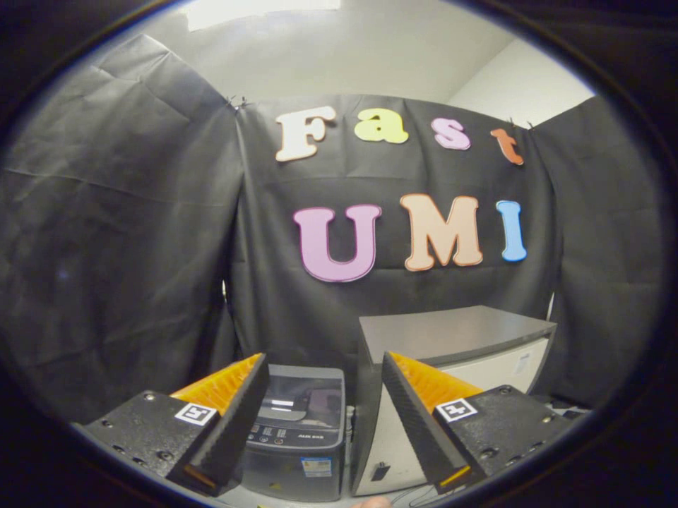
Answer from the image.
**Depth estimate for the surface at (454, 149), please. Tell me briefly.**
31.8 inches or so.

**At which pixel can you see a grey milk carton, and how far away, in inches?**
No grey milk carton in view, so I can't say.

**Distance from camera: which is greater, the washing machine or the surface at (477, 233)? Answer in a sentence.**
That's the surface at (477, 233).

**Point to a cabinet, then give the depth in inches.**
(438, 339), 13.6 inches

